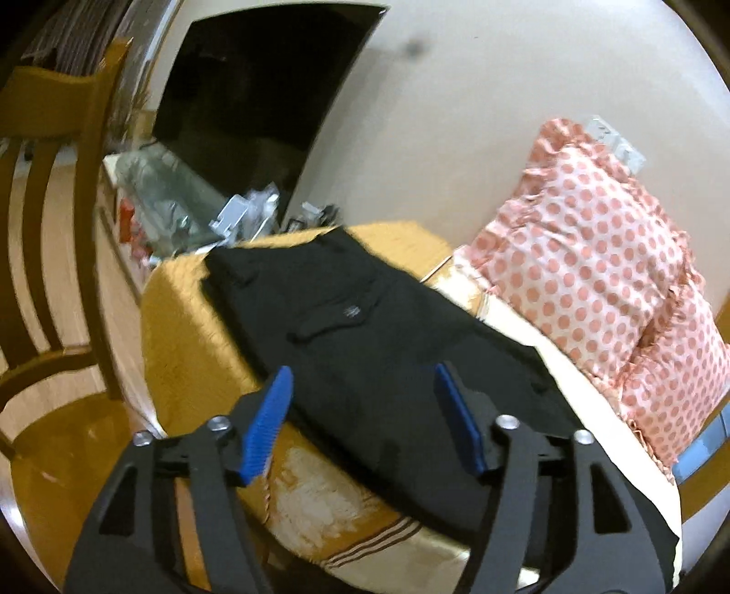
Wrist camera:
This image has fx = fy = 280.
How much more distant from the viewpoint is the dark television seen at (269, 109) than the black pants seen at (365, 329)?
It's 38.6 cm deeper.
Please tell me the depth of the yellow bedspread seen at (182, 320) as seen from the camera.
Depth: 18.1 cm.
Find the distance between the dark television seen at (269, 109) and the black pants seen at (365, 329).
approx 71.1 cm
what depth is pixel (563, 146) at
Close to 44.2 cm.
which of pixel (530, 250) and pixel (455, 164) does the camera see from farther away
Pixel (455, 164), it's more distant.
